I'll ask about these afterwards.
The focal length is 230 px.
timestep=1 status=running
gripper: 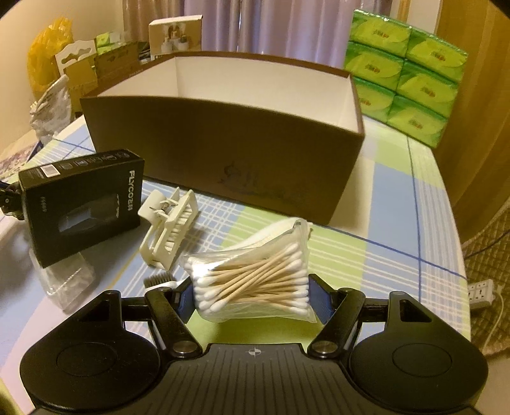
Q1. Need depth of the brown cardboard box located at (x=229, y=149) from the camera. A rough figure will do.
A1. About 0.22 metres.

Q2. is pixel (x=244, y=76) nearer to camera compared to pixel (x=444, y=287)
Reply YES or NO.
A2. NO.

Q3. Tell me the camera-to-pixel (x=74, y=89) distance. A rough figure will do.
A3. About 0.83 metres.

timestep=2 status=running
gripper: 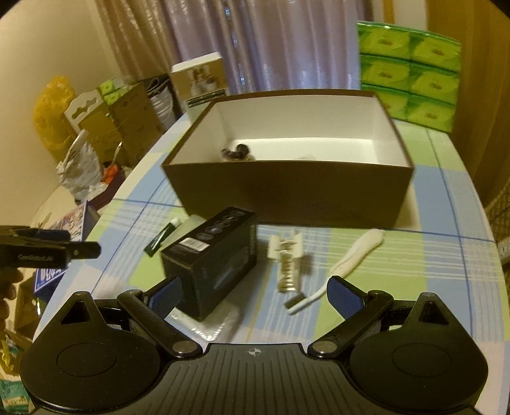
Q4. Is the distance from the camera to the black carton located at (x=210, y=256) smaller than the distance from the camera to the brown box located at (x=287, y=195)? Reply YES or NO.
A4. YES.

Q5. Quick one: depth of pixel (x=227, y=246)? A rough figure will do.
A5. About 0.25 metres.

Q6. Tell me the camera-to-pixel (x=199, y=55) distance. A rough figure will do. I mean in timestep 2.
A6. About 1.29 metres.

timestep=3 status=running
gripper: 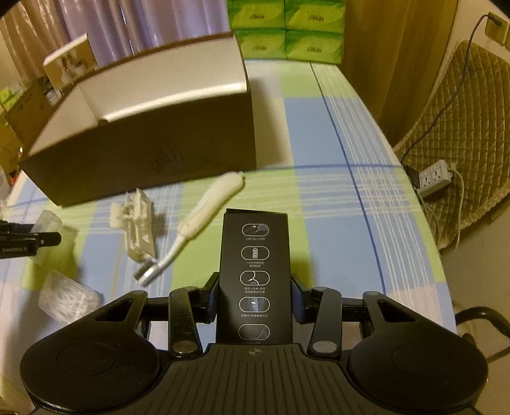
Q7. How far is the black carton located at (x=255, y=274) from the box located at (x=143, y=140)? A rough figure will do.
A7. About 0.21 metres.

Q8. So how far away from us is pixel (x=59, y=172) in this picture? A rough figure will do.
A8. About 0.24 metres.

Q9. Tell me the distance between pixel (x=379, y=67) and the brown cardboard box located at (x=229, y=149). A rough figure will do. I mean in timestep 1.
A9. About 0.42 metres.

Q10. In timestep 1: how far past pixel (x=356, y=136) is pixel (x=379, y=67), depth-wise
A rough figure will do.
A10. About 0.21 metres.

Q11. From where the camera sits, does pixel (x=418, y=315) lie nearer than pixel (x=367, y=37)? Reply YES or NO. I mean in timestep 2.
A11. YES.

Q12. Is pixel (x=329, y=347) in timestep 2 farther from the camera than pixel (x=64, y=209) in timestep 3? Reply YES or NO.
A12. NO.

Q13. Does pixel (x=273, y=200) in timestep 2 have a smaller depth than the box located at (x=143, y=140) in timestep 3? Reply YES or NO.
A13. NO.

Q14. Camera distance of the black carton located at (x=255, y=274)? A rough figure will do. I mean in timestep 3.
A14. About 0.12 metres.

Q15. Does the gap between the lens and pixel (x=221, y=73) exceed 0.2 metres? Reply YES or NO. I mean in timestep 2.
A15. YES.

